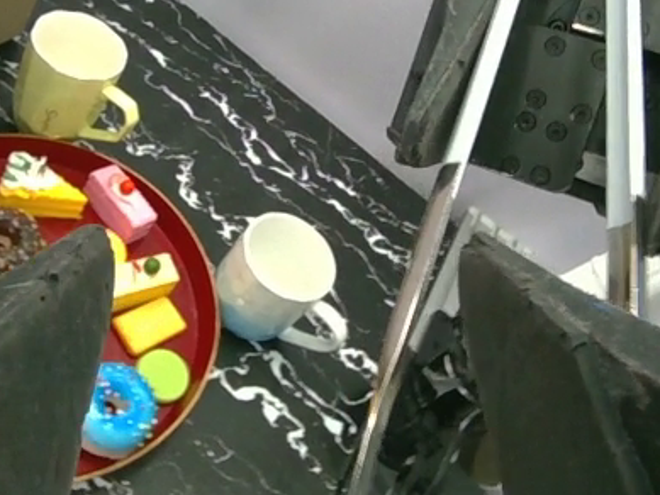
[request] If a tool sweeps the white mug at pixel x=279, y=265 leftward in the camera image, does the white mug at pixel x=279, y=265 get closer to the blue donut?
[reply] Yes
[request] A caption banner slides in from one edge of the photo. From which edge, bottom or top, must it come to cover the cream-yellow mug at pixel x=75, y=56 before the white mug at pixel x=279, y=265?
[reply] Top
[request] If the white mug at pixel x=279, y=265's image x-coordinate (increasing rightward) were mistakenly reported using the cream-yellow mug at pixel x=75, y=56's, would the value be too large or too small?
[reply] Too small
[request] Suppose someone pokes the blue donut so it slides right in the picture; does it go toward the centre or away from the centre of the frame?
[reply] Toward the centre
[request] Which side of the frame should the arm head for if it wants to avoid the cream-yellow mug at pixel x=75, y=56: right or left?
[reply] Right
